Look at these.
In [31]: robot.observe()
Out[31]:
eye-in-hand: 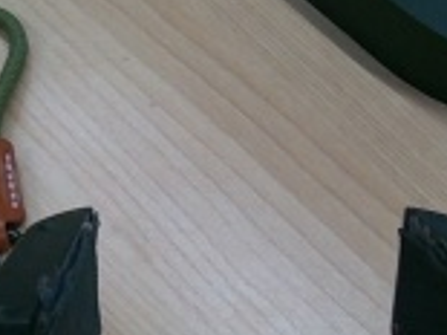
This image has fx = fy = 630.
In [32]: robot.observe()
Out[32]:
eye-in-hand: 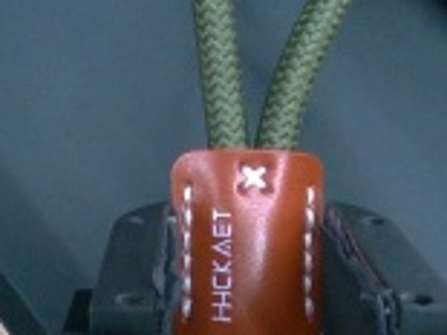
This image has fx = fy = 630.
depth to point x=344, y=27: 0.186 metres
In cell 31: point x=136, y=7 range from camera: 0.263 metres
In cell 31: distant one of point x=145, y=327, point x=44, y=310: point x=145, y=327
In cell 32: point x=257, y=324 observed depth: 0.092 metres
